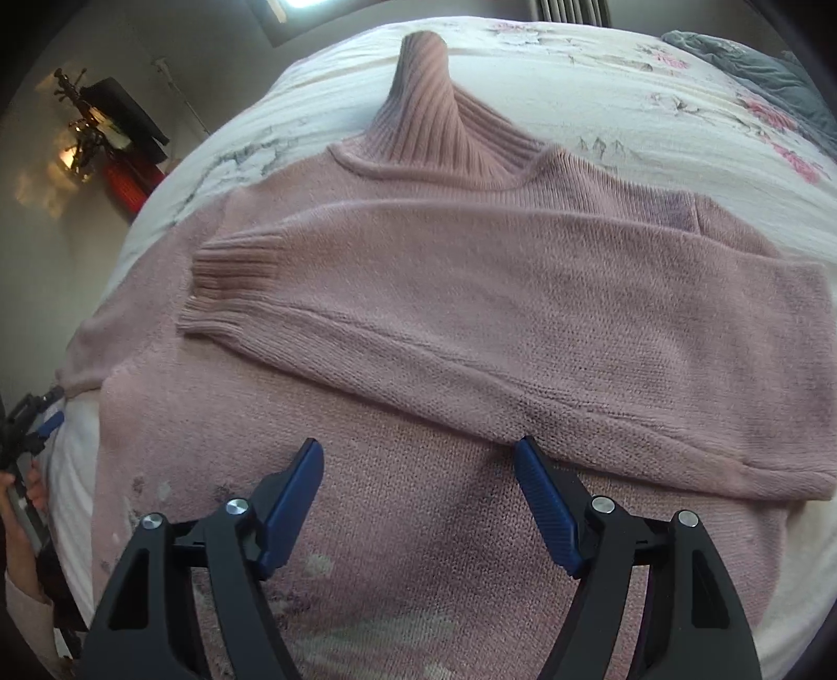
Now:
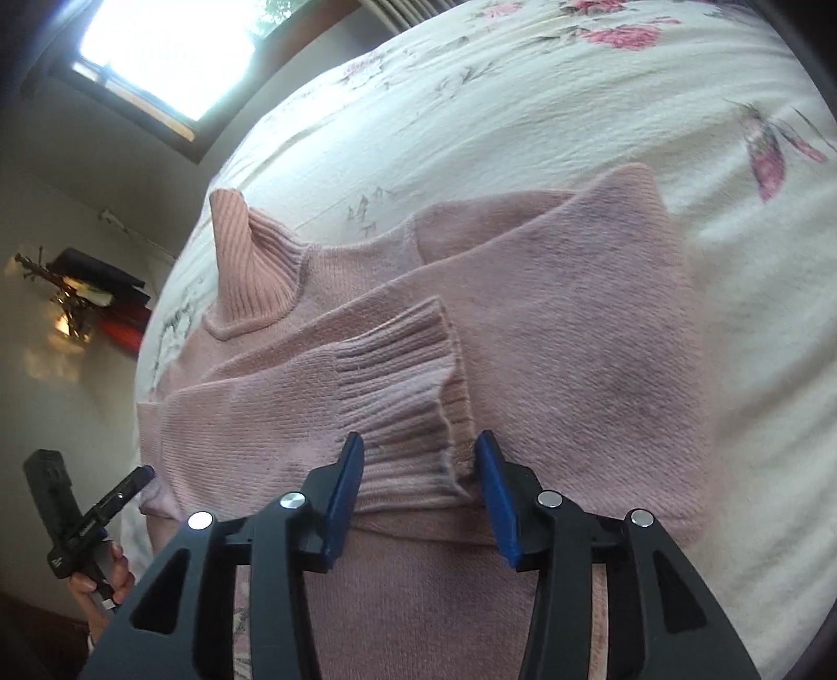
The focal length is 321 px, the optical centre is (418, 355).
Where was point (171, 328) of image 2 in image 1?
[232, 162]
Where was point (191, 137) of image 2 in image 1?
[282, 19]
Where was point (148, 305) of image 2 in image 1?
[162, 164]
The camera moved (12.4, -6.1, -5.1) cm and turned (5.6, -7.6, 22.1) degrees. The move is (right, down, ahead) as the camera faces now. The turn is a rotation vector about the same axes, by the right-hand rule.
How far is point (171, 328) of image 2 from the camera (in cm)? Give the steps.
In image 1: (232, 162)
Lens distortion: too large to triangulate
Depth: about 35.0 cm
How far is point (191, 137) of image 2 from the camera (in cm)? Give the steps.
In image 1: (282, 19)
Lens distortion: too large to triangulate
Depth: about 119.1 cm
